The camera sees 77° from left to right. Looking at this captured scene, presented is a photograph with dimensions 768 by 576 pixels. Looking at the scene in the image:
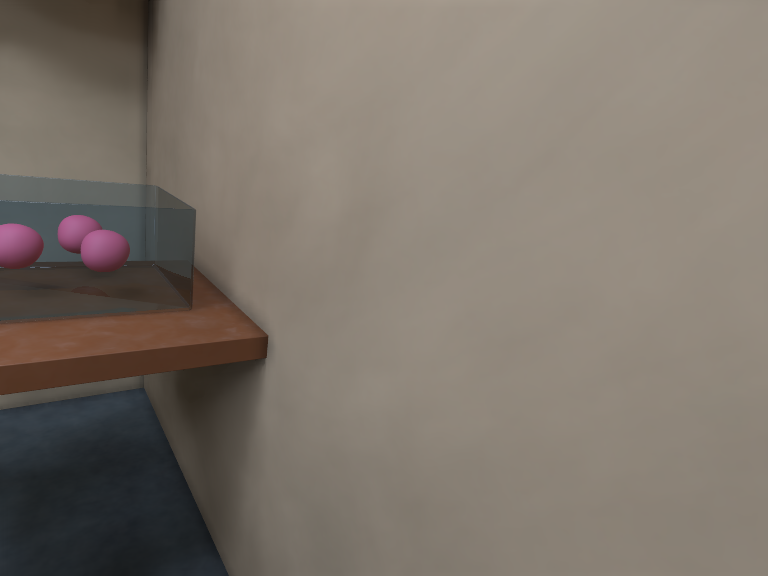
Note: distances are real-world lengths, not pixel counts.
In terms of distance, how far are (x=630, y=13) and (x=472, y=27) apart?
174 mm

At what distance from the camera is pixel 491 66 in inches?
19.36

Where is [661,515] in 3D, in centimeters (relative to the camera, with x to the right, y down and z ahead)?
(21.7, 17.8, 37.8)

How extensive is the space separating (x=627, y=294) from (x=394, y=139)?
0.355m

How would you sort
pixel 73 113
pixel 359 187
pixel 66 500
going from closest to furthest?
pixel 359 187 → pixel 66 500 → pixel 73 113

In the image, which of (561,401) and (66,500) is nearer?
(561,401)

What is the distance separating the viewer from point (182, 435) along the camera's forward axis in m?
1.576

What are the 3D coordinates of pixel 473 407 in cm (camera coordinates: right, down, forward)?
(9.9, 13.2, 53.4)

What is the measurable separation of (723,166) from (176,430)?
67.07 inches

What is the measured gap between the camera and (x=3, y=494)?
4.616ft

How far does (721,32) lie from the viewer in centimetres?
33.2

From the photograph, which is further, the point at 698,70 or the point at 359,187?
the point at 359,187

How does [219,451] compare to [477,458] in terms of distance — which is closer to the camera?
[477,458]

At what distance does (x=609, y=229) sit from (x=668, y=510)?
0.737 feet

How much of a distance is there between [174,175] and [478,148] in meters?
1.263

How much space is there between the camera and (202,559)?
50.89 inches

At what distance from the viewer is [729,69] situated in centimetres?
32.9

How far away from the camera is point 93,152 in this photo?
67.38 inches

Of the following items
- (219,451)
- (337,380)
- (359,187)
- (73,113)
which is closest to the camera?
(359,187)

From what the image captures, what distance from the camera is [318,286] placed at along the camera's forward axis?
0.802 metres

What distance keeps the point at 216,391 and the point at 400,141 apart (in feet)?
3.020

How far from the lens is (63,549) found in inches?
49.65

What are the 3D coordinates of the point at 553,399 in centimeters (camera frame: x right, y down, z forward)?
(15.8, 10.4, 45.2)
